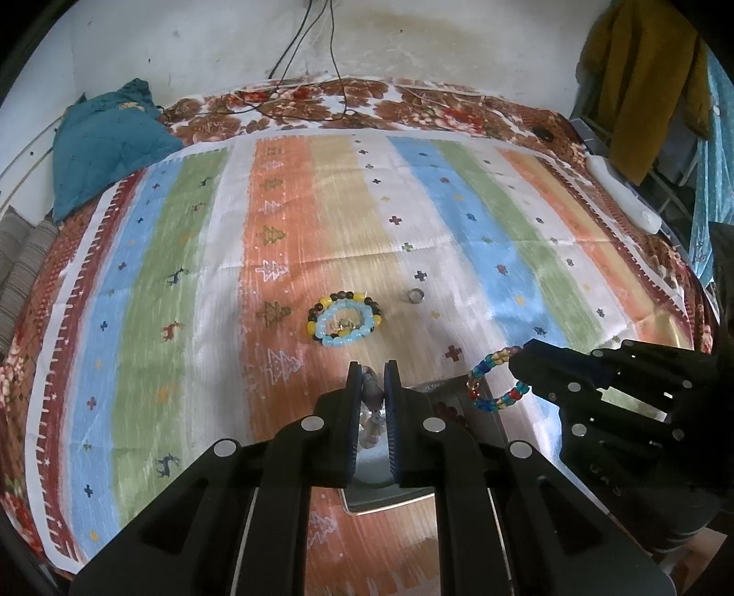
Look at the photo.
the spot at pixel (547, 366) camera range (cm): 13
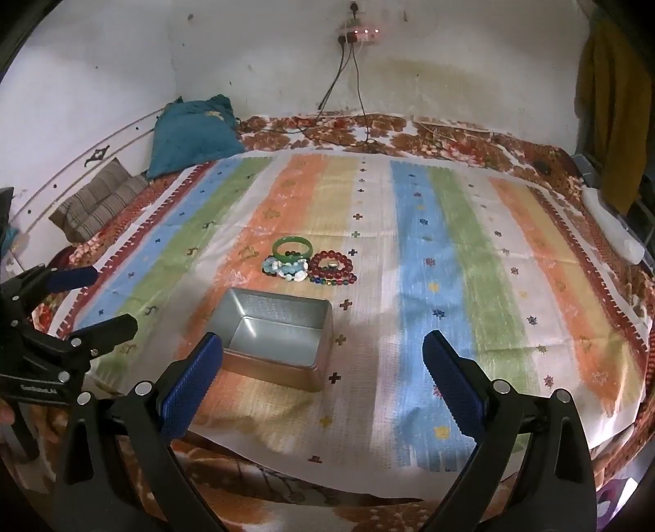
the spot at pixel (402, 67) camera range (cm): 77
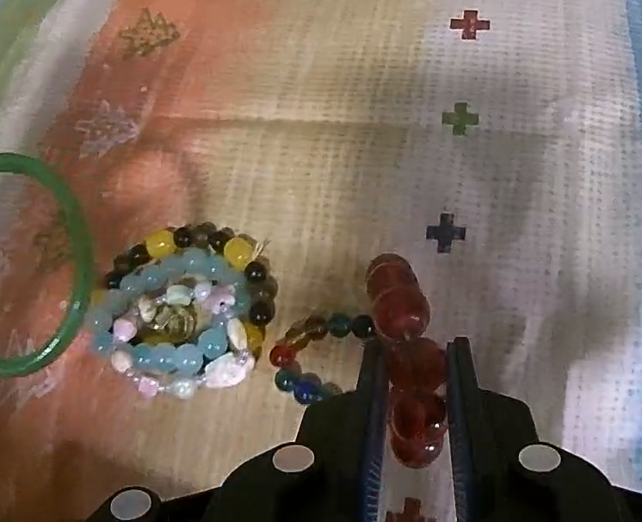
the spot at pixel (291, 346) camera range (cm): 21
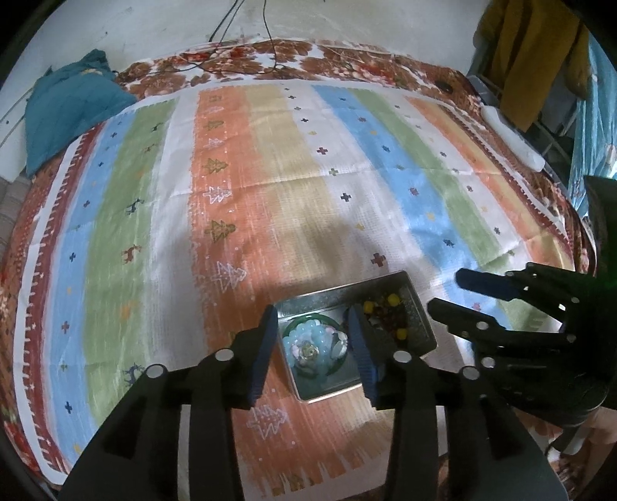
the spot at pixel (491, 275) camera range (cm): 14
